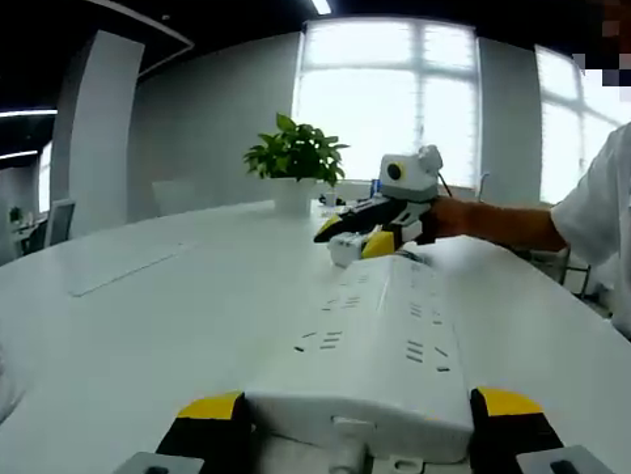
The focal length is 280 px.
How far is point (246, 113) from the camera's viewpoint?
258.1 cm

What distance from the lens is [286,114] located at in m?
2.496

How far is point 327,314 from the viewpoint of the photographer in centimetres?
15.7

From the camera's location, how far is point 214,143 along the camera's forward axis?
2703mm

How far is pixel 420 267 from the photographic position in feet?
0.800

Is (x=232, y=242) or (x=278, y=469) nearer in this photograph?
(x=278, y=469)

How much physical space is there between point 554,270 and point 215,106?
12.636ft

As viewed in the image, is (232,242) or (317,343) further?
(232,242)

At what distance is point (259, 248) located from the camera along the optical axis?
461 mm

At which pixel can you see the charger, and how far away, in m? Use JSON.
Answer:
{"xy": [343, 249], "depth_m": 0.337}

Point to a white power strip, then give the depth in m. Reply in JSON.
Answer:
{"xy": [372, 338], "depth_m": 0.119}

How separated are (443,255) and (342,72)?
2591 mm

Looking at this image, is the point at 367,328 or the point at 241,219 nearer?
the point at 367,328

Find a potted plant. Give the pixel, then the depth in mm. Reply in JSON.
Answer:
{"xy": [295, 155], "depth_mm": 935}

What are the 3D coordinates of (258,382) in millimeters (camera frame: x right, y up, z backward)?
(-25, -58, -100)

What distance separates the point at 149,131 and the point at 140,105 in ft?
1.746

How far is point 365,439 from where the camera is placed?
78 millimetres

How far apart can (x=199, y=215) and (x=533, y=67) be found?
3037mm

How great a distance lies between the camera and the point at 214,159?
272.4 cm

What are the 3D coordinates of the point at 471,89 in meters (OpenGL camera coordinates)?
(1.403, 1.458, -2.060)
